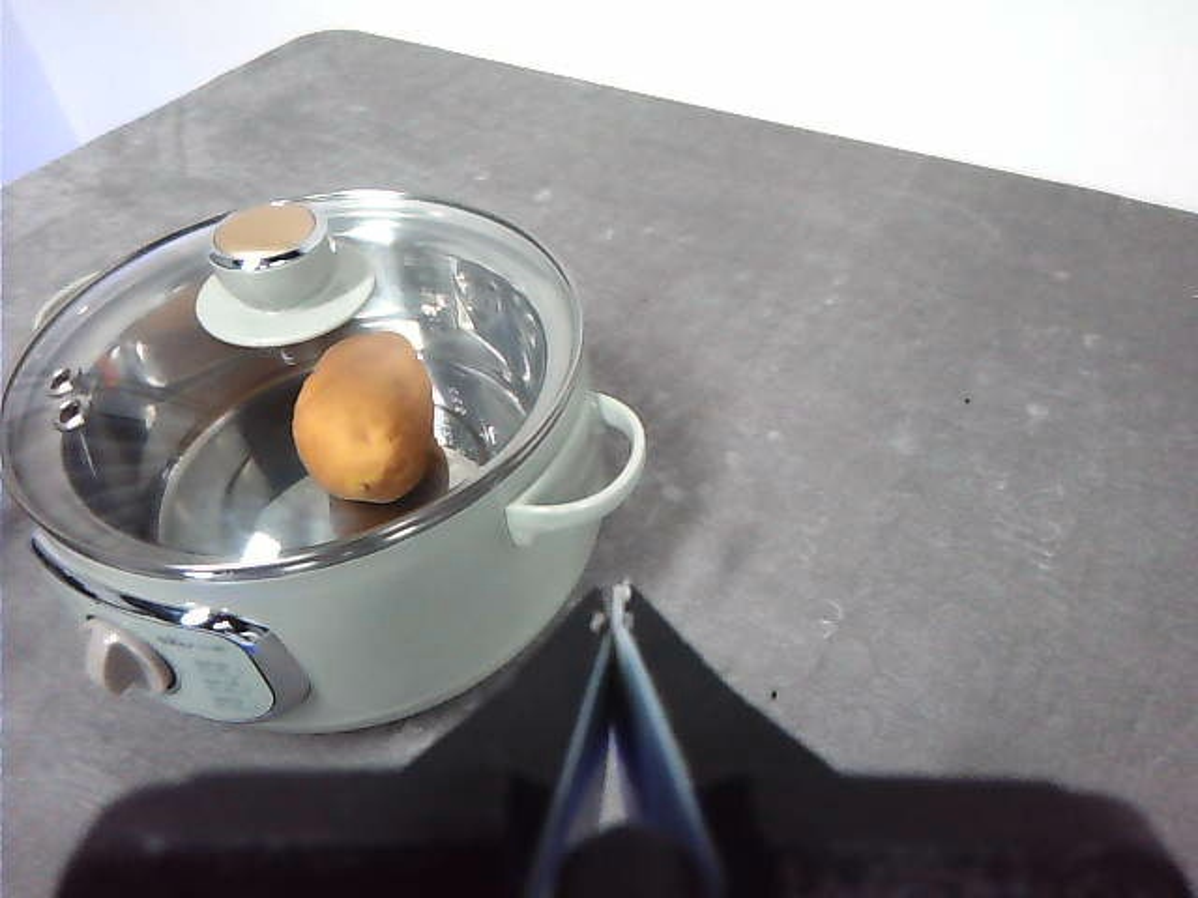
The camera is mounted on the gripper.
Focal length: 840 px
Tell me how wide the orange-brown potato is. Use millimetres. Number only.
61
